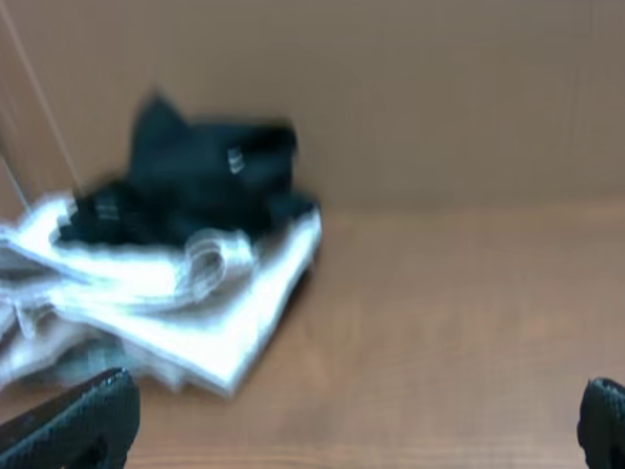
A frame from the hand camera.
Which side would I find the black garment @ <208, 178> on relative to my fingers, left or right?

left

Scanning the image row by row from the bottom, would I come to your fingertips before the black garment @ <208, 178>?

yes

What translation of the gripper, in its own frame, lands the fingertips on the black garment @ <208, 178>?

13.3 cm to the left, 6.2 cm down and 30.6 cm forward

